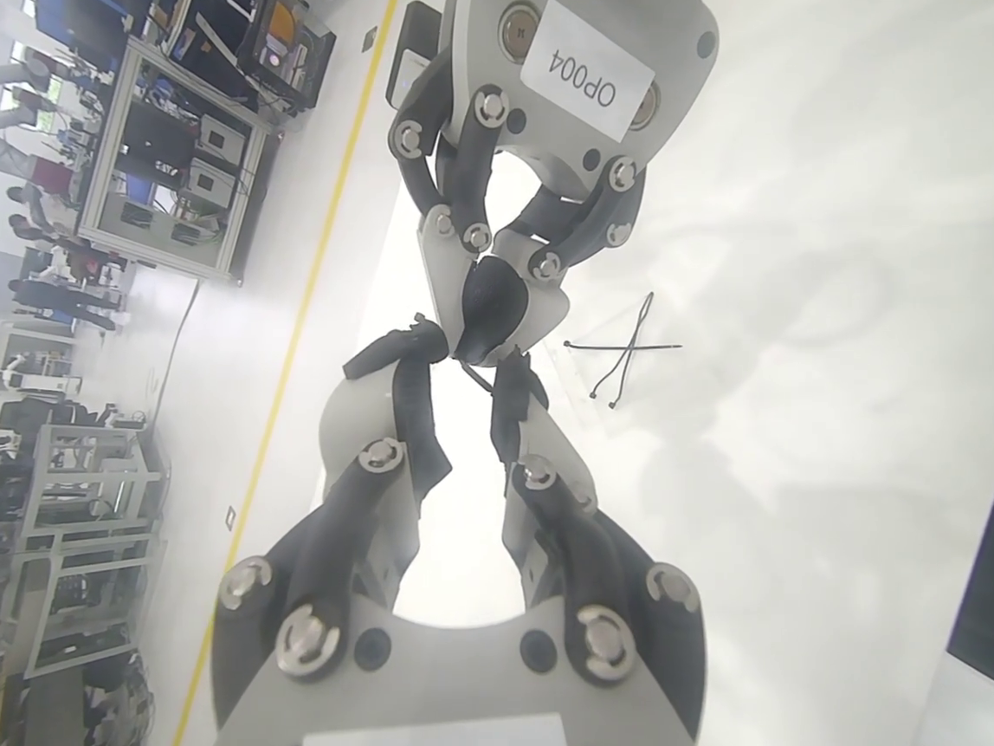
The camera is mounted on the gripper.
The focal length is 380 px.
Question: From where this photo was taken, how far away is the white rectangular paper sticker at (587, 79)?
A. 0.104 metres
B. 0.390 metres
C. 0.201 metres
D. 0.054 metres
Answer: A. 0.104 metres

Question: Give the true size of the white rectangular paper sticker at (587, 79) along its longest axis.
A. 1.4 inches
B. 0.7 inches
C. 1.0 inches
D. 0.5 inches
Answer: A. 1.4 inches

